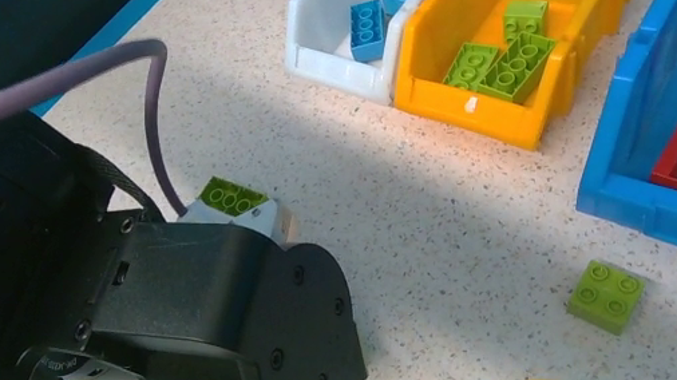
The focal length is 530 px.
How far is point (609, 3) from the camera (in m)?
0.38
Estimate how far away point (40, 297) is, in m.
0.17
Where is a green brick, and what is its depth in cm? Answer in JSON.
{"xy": [604, 295], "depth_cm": 31.0}
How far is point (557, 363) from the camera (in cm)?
31.8
